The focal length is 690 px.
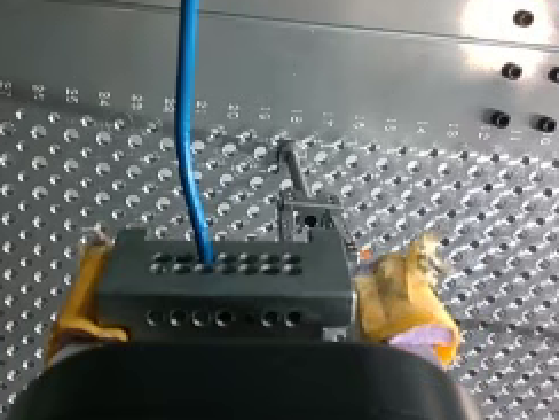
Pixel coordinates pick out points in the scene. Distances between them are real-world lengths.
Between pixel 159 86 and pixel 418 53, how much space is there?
0.166 m

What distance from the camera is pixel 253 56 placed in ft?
1.463

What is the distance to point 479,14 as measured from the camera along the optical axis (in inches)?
17.39

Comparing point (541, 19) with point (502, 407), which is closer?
point (541, 19)

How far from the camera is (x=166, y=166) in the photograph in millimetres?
470

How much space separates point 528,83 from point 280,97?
160 mm

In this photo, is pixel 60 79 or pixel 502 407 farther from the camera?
pixel 502 407

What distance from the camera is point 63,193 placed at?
1.539ft

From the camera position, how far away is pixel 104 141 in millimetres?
461

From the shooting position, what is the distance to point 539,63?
45.5 cm

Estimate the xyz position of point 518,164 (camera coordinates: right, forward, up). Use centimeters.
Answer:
(16.2, 48.0, 3.1)

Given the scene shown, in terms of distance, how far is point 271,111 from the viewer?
1.509 ft

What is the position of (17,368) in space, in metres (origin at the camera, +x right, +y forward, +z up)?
(-0.202, 0.519, -0.122)

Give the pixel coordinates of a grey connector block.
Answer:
[218,260]

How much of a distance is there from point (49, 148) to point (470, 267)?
306mm

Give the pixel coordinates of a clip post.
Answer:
(308, 214)

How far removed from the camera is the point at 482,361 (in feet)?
1.752

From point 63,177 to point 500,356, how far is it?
35.0 cm

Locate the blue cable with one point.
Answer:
(189, 86)
